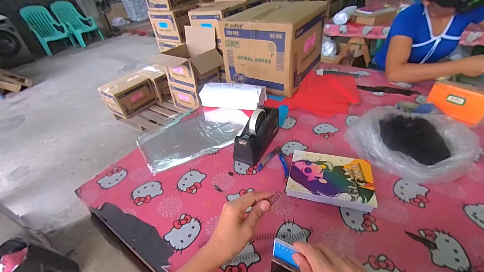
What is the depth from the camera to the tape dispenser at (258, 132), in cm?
70.5
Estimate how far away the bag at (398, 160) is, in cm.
61.8
